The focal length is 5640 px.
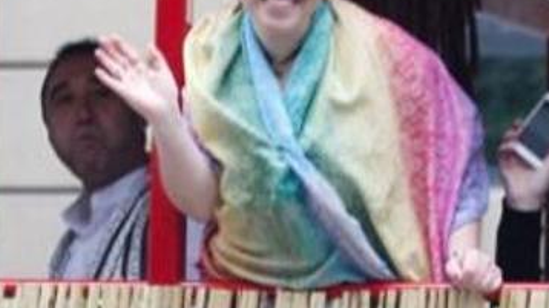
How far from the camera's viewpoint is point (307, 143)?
12.5 m

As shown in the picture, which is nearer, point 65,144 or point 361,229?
point 361,229

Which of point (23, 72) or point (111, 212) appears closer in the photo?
point (111, 212)

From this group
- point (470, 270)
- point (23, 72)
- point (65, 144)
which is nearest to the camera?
point (470, 270)

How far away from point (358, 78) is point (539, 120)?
74 cm

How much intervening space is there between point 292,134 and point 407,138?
1.10 ft

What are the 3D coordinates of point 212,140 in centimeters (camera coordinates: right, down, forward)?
(-14, -3, 1244)

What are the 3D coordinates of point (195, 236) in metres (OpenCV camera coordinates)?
(-0.19, 0.20, 13.41)

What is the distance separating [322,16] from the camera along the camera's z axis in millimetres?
12749

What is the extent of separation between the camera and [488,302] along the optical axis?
12.5m

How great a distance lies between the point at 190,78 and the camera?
12563mm

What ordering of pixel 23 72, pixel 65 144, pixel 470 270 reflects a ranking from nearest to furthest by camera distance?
pixel 470 270 < pixel 65 144 < pixel 23 72

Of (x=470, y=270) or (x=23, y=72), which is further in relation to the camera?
(x=23, y=72)

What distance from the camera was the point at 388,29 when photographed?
42.3 ft

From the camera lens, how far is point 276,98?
41.0 feet

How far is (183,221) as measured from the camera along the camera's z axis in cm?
1297

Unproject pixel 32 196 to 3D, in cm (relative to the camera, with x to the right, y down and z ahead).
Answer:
(-118, 21, 2761)

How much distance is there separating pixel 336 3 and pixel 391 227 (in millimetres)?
620

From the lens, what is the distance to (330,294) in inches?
497

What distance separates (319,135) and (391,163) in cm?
19

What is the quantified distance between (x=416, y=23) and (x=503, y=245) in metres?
1.77

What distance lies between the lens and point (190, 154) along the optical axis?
1231 centimetres

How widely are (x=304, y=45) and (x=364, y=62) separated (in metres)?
0.14
